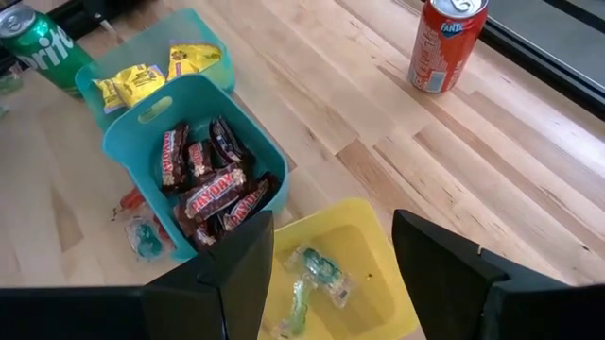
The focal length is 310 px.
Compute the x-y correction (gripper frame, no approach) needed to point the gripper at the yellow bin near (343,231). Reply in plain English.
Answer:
Move 2.9 cm right and 13.4 cm down.
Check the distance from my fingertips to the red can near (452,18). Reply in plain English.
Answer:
I estimate 29.0 cm.
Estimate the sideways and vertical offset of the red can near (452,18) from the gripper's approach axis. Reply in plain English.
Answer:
You'd move 13.2 cm right and 9.1 cm up.
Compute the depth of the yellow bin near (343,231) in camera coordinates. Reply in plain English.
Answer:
35.3 cm.
